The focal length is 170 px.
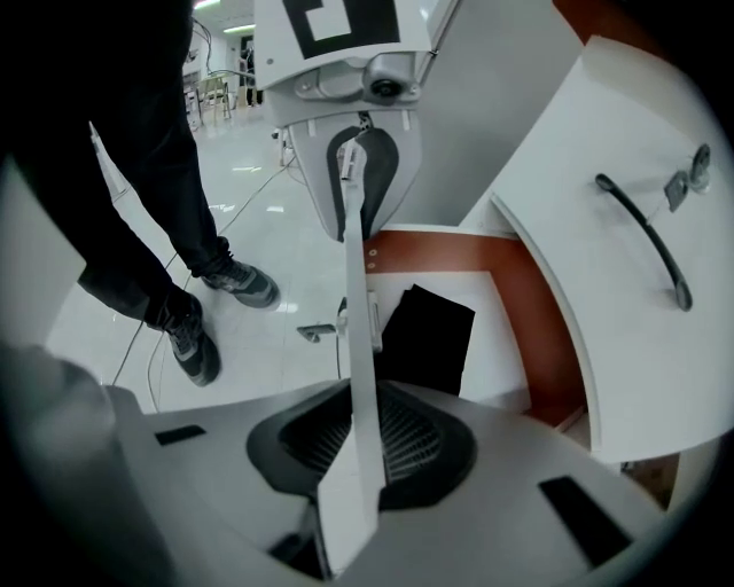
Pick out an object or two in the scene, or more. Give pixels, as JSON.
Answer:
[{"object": "handled cabinet door", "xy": [642, 235]}]

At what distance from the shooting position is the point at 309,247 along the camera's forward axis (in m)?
0.600

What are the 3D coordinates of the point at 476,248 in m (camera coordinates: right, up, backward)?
(0.164, 0.070, -0.242)

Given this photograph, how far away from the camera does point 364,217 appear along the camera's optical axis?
14.9 centimetres

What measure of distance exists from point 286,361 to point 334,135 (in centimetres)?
48.6

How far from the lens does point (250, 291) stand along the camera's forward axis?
1.405 feet

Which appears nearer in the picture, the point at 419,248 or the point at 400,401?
the point at 400,401

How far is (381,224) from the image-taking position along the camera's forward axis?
149 mm

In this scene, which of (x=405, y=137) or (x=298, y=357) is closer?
(x=405, y=137)

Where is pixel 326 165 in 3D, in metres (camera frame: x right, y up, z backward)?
(-0.035, 0.097, -0.112)

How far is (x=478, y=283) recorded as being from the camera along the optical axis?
28.8 cm

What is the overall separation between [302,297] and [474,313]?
18.14 inches

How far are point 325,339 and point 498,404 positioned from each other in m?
0.426

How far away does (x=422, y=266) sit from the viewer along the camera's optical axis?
0.276m

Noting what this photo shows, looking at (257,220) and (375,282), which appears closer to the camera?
(375,282)

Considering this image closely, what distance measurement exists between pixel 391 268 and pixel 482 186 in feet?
2.070

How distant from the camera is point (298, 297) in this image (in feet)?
1.671

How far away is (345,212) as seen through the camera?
0.479 feet
